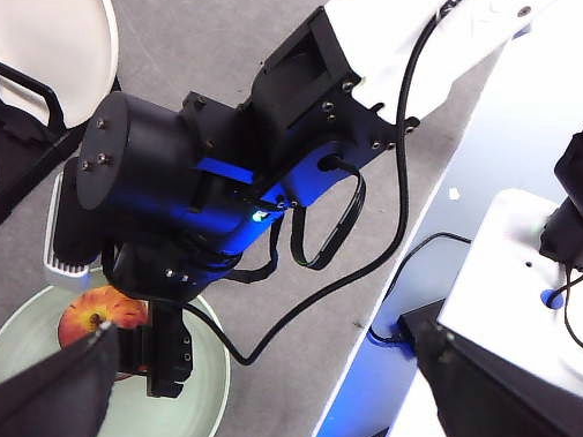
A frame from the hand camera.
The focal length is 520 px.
Point to a black plate rack. (Use n/a if it's out of view.)
<19, 83>
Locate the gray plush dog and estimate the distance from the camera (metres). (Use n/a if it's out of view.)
n/a
What is the Euclidean distance between the surface at <73, 427> and the surface at <199, 362>? Round it.
They're about 0.34 m apart.
Where in the image do you see the apple, and how far from the camera (in metres)? (Use n/a if it's out of view.)
<82, 314>, 0.38 m
